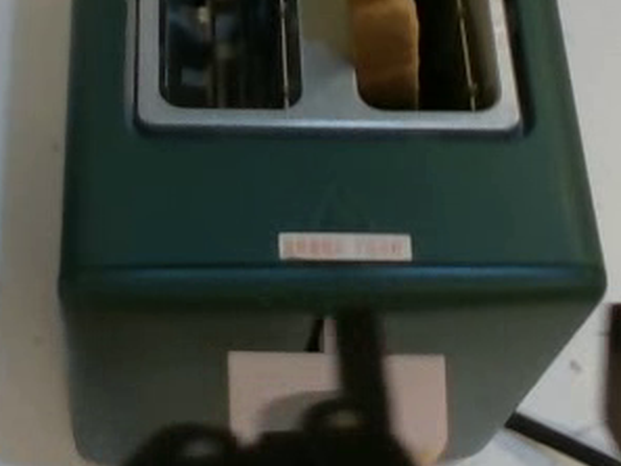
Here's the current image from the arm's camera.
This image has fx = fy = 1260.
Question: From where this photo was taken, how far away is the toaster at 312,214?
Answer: 28.9 cm

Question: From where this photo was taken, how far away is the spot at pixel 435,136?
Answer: 30.2 cm

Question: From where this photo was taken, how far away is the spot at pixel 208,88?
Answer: 40.1 cm

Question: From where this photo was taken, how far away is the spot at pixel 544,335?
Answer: 31.4 cm

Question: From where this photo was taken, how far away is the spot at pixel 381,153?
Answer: 29.7 cm

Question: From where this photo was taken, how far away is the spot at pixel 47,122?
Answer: 47.3 cm

